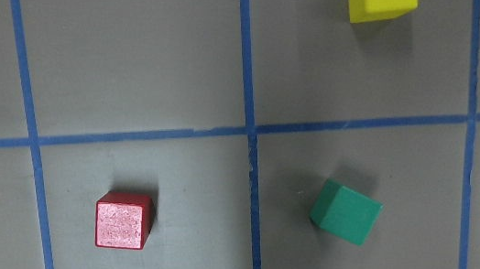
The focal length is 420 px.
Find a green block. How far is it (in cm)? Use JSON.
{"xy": [344, 212], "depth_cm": 43.7}
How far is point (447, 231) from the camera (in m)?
0.494
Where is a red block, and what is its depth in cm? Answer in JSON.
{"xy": [125, 214], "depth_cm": 44.0}
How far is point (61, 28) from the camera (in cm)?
45.4
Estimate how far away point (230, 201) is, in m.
0.488
